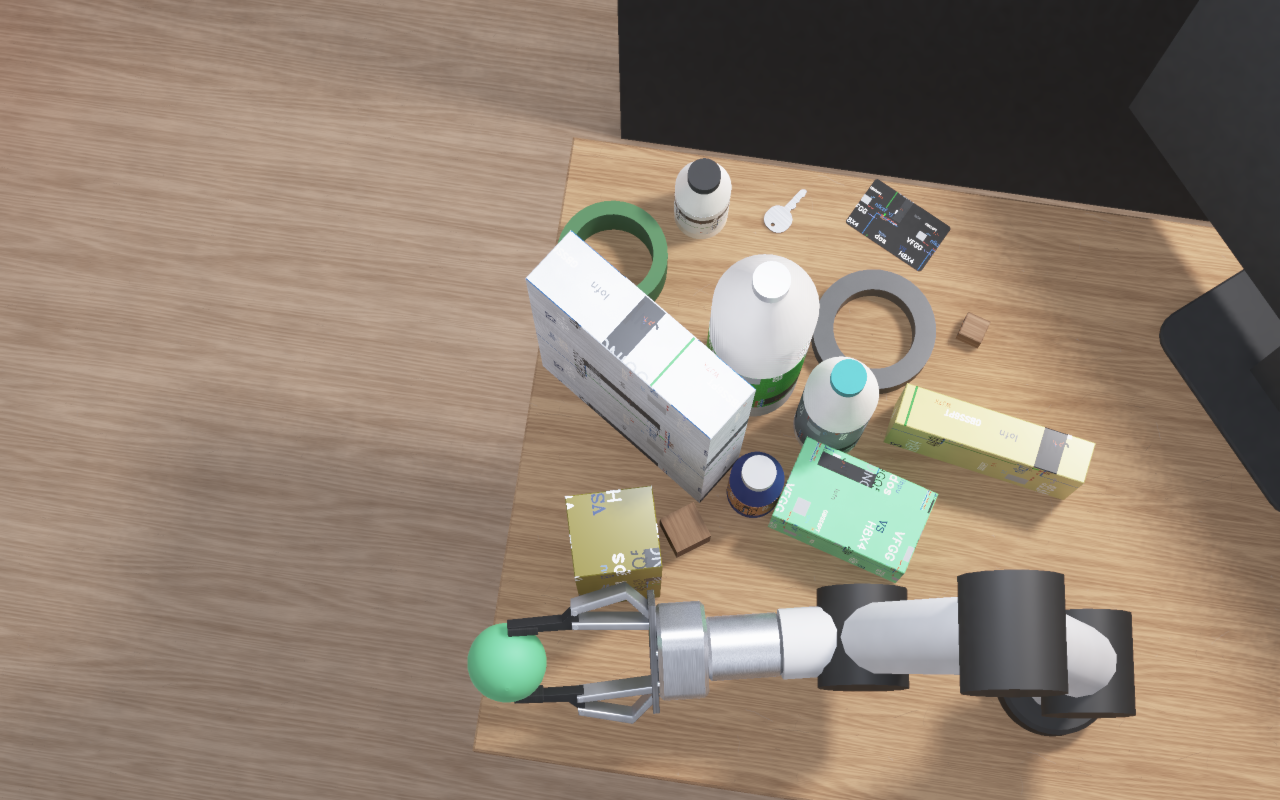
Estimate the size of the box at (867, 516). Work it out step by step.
Real span: about 12.6 cm
Edges: (787, 482), (918, 539)
Apparent span = sqrt((918 - 787)^2 + (539 - 482)^2) = 143 px
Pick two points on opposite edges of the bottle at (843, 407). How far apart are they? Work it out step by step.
Real span: about 6.1 cm
Edges: (802, 393), (870, 417)
Apparent span = sqrt((870 - 802)^2 + (417 - 393)^2) = 72 px
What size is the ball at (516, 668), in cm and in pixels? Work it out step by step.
Real span: about 6.5 cm
Edges: (470, 649), (542, 679)
Apparent span = sqrt((542 - 470)^2 + (679 - 649)^2) = 78 px
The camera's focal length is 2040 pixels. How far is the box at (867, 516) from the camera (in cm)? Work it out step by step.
Distance from the camera = focal length * real span / apparent span = 2040 * 12.6 / 143 = 179.7 cm
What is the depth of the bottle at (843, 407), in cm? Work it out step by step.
Distance from the camera = focal length * real span / apparent span = 2040 * 6.1 / 72 = 172.8 cm
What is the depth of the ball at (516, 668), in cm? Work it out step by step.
Distance from the camera = focal length * real span / apparent span = 2040 * 6.5 / 78 = 170.0 cm
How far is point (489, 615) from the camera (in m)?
2.75
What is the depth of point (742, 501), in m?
1.80
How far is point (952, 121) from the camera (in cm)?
264.2
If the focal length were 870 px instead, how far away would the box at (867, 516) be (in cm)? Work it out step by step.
Distance from the camera = focal length * real span / apparent span = 870 * 12.6 / 143 = 76.7 cm
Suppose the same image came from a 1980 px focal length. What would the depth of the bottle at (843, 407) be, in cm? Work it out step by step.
Distance from the camera = focal length * real span / apparent span = 1980 * 6.1 / 72 = 167.8 cm
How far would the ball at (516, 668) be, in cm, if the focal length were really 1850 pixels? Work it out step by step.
Distance from the camera = focal length * real span / apparent span = 1850 * 6.5 / 78 = 154.2 cm
